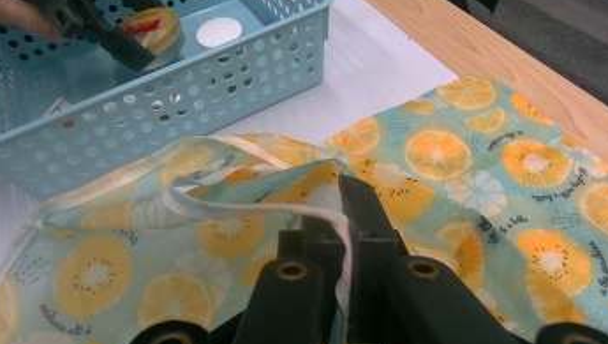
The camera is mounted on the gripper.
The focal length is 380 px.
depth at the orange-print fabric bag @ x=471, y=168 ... 29 cm.
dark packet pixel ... Can't see any dark packet.
